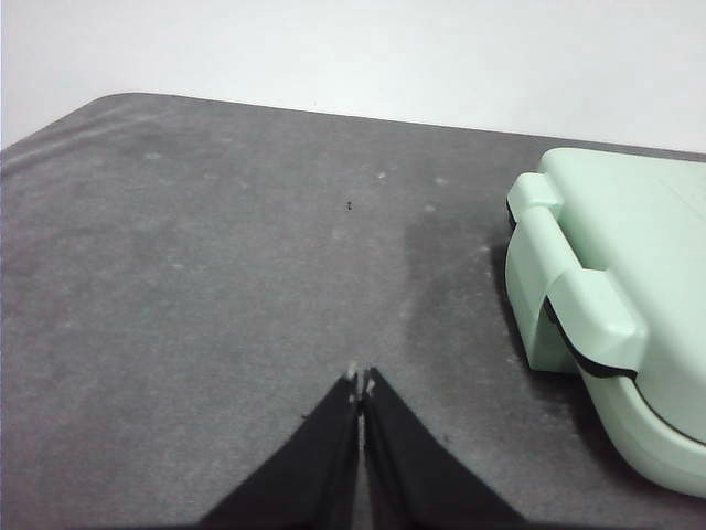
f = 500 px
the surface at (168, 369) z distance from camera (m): 0.280
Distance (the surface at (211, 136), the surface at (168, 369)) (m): 0.379
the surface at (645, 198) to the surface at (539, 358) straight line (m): 0.121
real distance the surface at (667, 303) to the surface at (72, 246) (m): 0.381
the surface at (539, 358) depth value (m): 0.292
